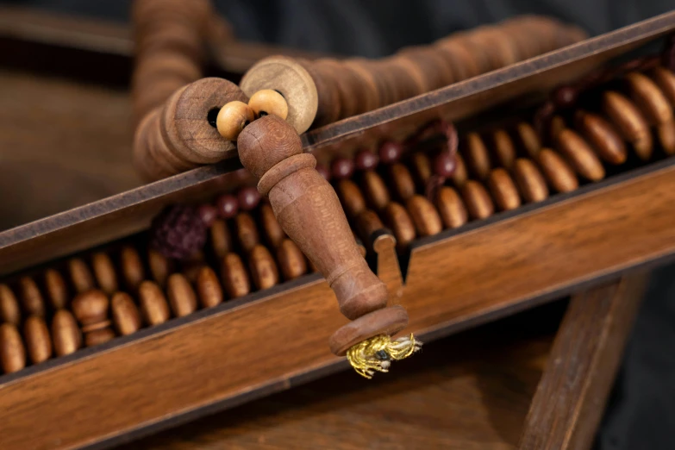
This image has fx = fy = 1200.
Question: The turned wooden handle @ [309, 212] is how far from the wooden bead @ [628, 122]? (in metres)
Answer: ~0.101 metres.

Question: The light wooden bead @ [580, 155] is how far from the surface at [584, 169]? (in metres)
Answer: ~0.004 metres.

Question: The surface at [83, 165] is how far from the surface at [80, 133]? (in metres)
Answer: ~0.017 metres.

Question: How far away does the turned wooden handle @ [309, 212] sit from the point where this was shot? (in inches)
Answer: ~10.9 inches.

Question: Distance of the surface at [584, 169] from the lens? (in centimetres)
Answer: ~32.8 centimetres.

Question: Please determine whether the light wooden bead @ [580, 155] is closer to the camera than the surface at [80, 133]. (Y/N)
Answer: Y.

